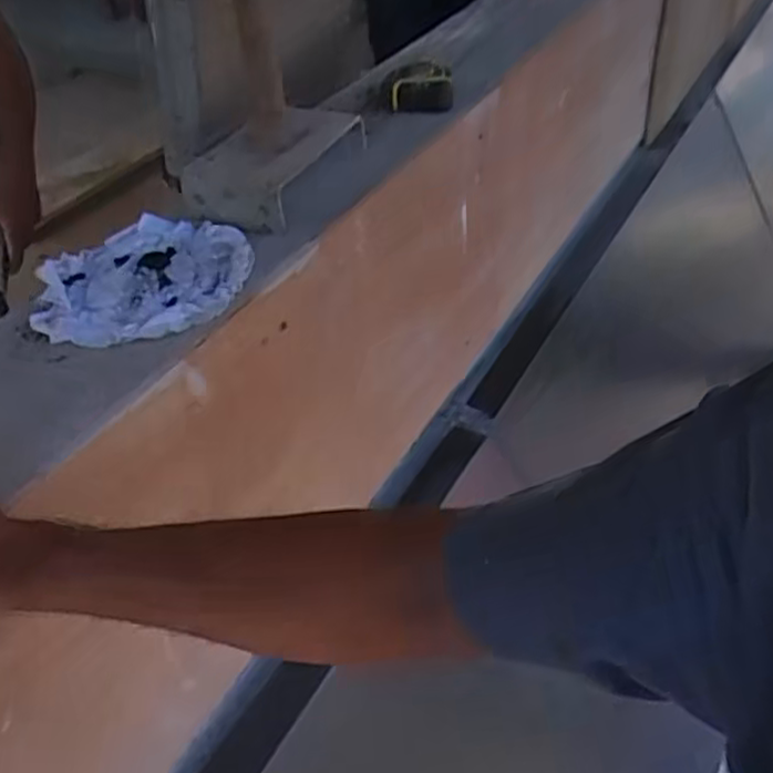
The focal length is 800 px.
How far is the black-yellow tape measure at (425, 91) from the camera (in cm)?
90.6
